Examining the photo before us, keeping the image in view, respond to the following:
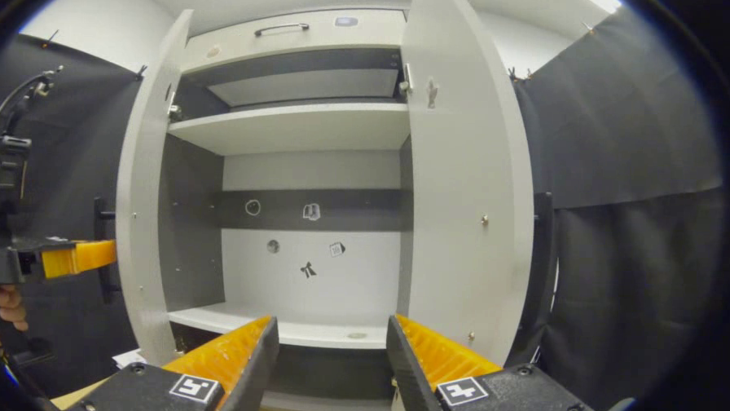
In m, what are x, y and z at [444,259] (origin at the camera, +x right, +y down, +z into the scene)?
(0.074, 0.055, 0.228)

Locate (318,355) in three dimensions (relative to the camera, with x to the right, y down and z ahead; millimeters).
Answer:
(-96, 381, 489)

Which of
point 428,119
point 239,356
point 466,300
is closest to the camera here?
point 239,356

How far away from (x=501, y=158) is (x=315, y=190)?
1.693ft

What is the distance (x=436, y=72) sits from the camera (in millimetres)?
223

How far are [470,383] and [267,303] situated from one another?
2.082ft

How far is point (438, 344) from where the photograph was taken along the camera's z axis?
0.11m

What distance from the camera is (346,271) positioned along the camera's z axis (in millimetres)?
601

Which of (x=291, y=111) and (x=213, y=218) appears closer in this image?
(x=291, y=111)

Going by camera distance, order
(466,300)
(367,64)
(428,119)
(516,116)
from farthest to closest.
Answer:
(367,64) → (428,119) → (466,300) → (516,116)

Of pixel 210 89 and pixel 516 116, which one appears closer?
pixel 516 116

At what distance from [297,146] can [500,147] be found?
0.50 metres

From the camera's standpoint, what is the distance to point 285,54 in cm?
37.3

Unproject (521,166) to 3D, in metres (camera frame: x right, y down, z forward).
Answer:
(0.084, -0.024, 0.120)

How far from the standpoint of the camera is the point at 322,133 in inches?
18.82

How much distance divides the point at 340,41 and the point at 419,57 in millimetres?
182

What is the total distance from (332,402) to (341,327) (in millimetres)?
228

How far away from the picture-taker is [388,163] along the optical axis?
0.61m

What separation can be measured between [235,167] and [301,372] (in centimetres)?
59.5

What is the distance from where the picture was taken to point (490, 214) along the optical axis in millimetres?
145

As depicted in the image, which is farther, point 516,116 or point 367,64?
point 367,64

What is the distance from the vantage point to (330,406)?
413mm

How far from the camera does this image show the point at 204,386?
5.3cm
